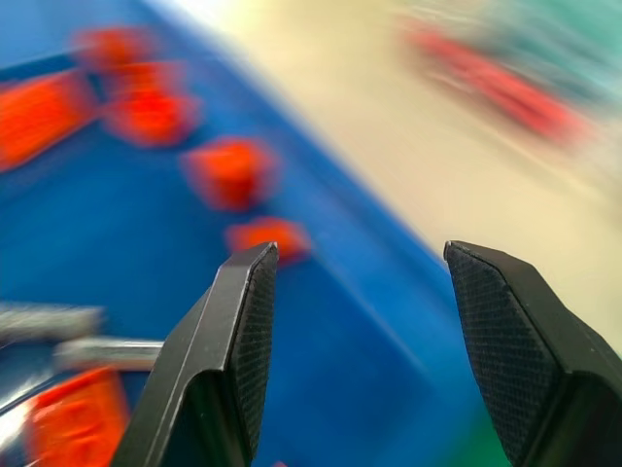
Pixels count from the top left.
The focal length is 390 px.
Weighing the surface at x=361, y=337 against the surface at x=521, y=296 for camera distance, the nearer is the surface at x=521, y=296.
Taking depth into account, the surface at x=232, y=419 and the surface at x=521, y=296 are 55 mm apart.
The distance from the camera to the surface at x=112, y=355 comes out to 156 mm.
